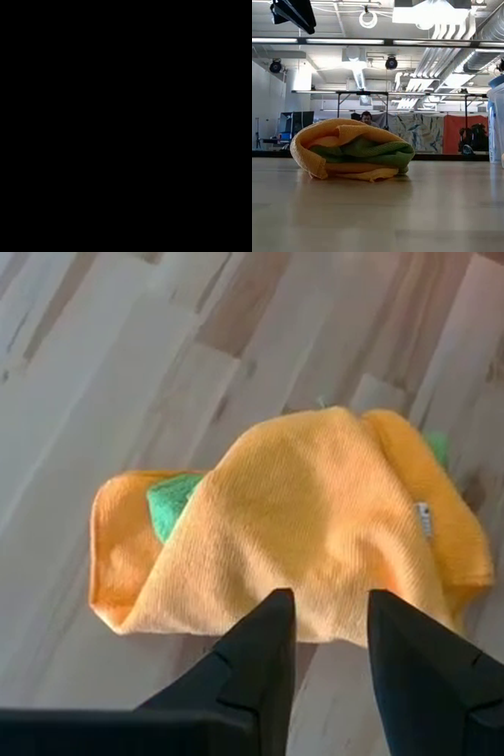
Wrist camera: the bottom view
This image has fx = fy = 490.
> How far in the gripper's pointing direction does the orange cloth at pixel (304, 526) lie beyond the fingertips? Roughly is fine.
roughly 18 centimeters
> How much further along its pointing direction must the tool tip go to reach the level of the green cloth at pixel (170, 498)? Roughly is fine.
roughly 20 centimeters
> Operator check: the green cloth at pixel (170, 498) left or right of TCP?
left
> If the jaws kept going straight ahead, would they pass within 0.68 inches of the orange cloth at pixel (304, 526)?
no
